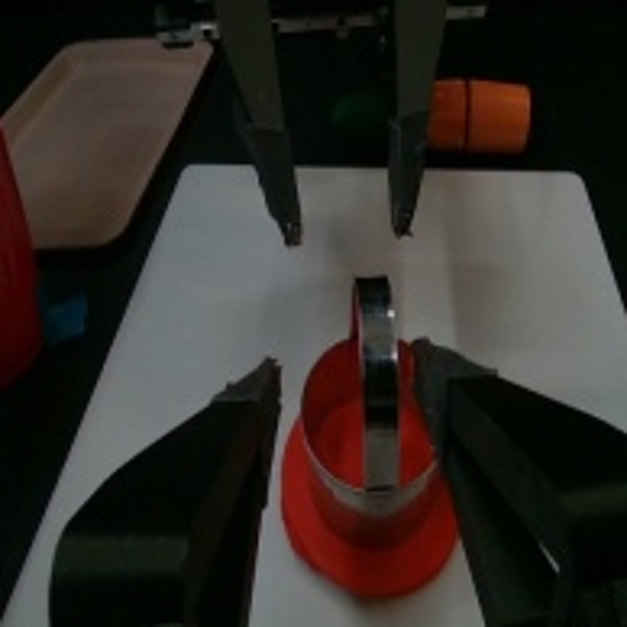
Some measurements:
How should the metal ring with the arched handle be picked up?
Grasp it by the arched strap on top, closing the fingers on the strap and lifting straight up.
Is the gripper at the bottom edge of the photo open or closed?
The gripper is open, with its two fingers apart.
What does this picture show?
A robot's gripper is over a metal ring with an arched handle resting on a flat red piece on a white board, with a second pair of gripper fingers opposite, a tan tray at the upper left, a red object at the left edge and an orange and green object at the back.
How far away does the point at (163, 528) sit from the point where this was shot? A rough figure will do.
approx. 7cm
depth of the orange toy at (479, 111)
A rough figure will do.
approx. 32cm
